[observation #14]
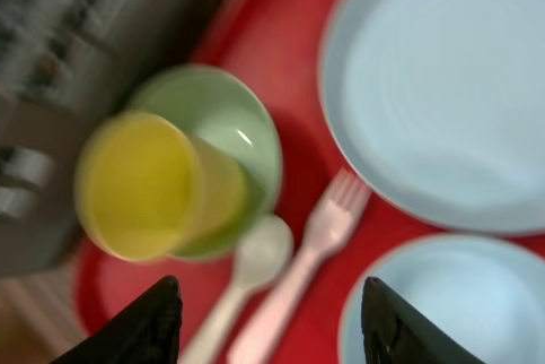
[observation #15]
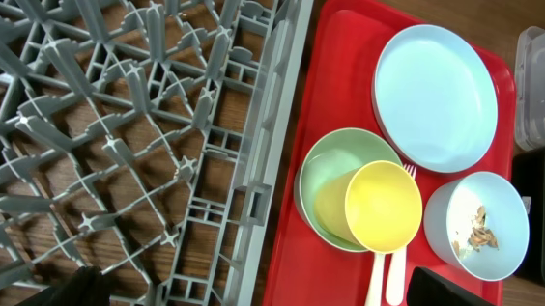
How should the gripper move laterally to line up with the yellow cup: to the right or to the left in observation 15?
Right
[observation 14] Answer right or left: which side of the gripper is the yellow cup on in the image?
Left
